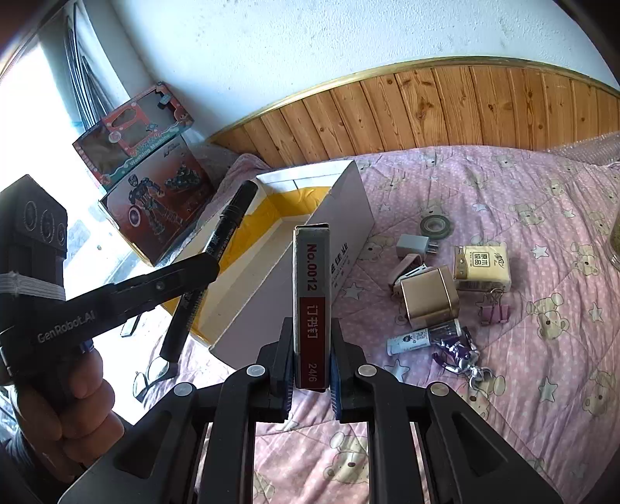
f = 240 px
ok so pixel [272, 94] and pixel [329, 274], which one is further away from the camera in this shot
Answer:
That would be pixel [272, 94].
what is distance of pixel [395, 333] to the camera
Answer:
It's 249 millimeters away.
pixel [186, 362] vs pixel [158, 195], which is further away
Answer:
Pixel [158, 195] is more distant.
How far away does pixel [313, 242] sit from the point where this was shot?
Answer:
About 92 millimeters.
Find the distance between pixel [272, 94] and pixel [329, 274].
Answer:
Best guess: 732 millimeters.
